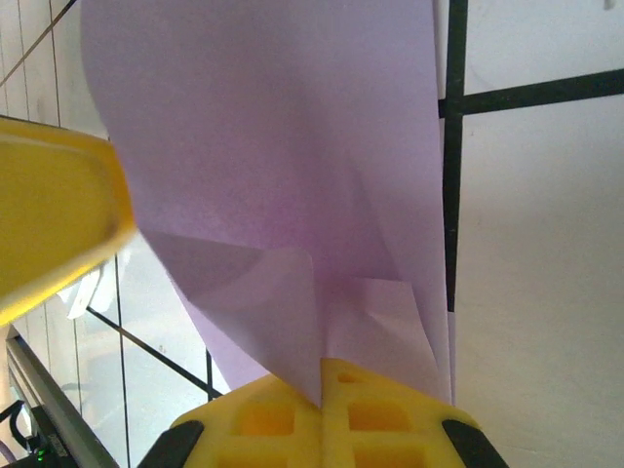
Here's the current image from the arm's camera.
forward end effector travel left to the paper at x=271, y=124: 4.4 cm
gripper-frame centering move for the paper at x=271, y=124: 1.4 cm left, 5.2 cm up
